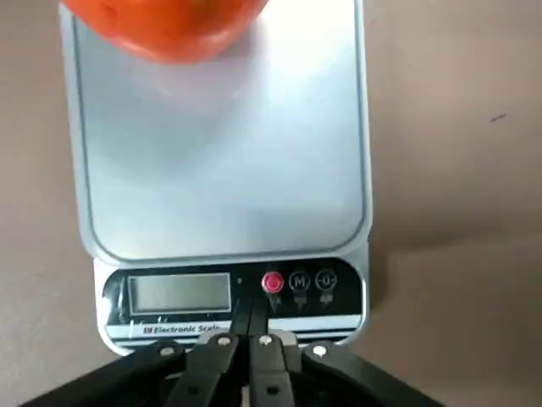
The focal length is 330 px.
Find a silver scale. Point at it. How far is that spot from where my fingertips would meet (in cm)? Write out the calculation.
Where the fingertips would meet: pixel (255, 314), depth: about 15.6 cm
Silver scale: pixel (220, 170), depth: about 16.5 cm
Forward = object depth - fingertip depth = 16.5 - 15.6 = 0.9 cm
Right of the fingertips: about -1.8 cm
Down from the fingertips: about -7.0 cm
Distance = sqrt(forward^2 + right^2 + down^2) = sqrt(0.9^2 + (-1.8)^2 + (-7.0)^2) = 7.3 cm
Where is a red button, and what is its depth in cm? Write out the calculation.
Pixel: (273, 283)
Edge pixels: (262, 282), (284, 282)
Span in pixels = 284 - 262 = 22 px
True span: about 1.2 cm
Depth = focal length * true span / span in pixels = 330 * 1.2 / 22 = 18.0 cm
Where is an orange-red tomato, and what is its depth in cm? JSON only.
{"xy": [170, 25], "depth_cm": 10.8}
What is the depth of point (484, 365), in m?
0.21
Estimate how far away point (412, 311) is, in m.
0.20
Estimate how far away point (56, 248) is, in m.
0.20
